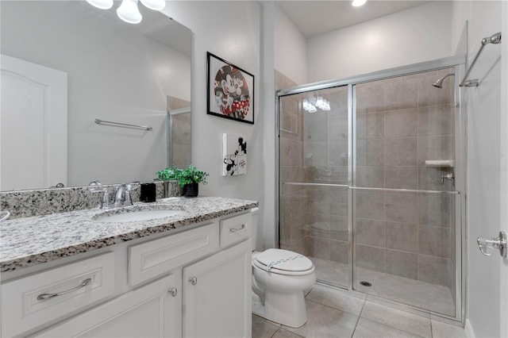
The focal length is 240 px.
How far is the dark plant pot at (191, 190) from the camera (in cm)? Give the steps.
Edges: (182, 189), (198, 189)
Physical span: about 10.5 cm
Apparent span = 198 - 182 = 16 px
Depth = focal length * physical span / apparent span = 240 * 10.5 / 16 = 157.5 cm
